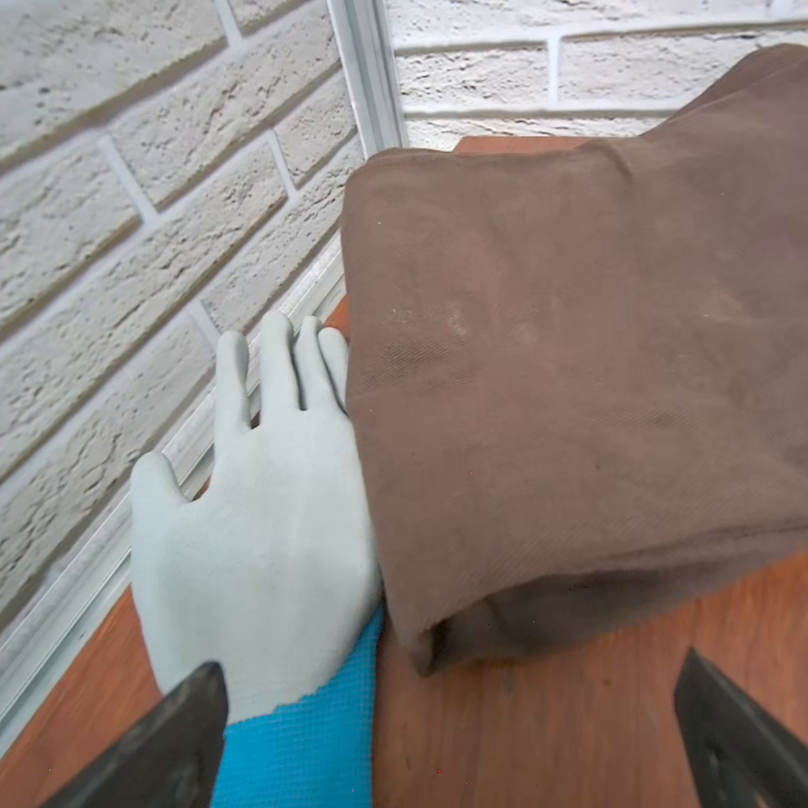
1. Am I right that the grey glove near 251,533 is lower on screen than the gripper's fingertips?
No.
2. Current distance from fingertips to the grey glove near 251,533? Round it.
About 11 cm.
